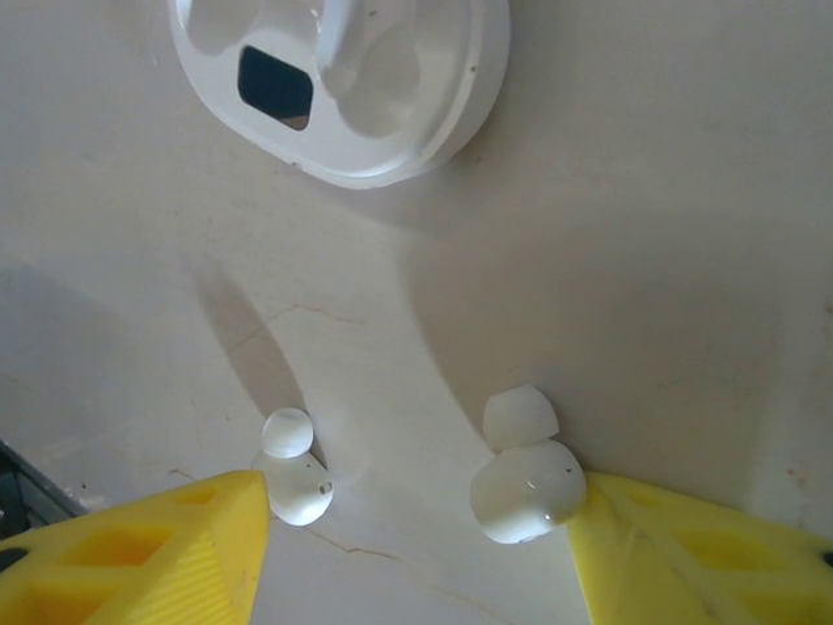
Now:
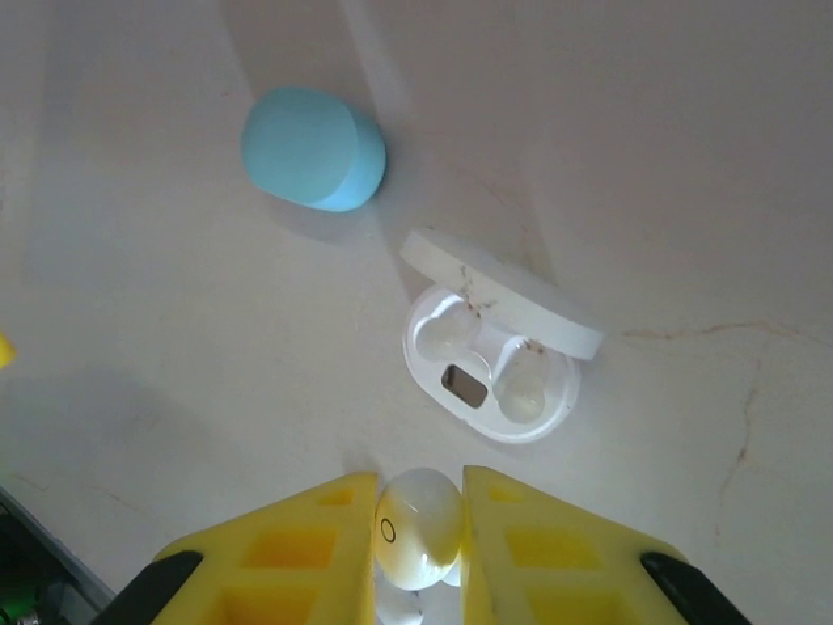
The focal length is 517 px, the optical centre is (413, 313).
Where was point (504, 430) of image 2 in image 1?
[358, 162]
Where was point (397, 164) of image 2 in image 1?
out of view
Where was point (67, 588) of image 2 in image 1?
[21, 478]
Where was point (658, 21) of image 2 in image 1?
out of view
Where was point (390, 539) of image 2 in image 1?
moved
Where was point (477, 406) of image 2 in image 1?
[303, 124]
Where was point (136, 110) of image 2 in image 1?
out of view
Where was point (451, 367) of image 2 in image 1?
[246, 54]
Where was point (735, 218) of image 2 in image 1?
out of view
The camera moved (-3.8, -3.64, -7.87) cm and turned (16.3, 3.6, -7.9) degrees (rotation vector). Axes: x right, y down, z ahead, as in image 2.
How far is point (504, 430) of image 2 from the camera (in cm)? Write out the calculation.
Match in image 1: (358, 162)
Lens distortion: small
Without the rotation = (358, 162) rotated by (-16.3, -3.6, 7.9) degrees = (338, 304)
Parallax in x = 338 - 504 = -166 px
Pixels from centre = 338 - 413 = -75 px
Depth = (focal length * move right - pixels from centre * move ahead) / parallax = (517 * (-3.8) - (-75) * (-7.87)) / (-166) = (-1964.6 - 590.25) / (-166) = -2554.85 / (-166) = 15.4 cm
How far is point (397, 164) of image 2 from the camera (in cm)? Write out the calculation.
Match in image 1: out of view, so can't triangulate
Depth ≈ 19.4 cm
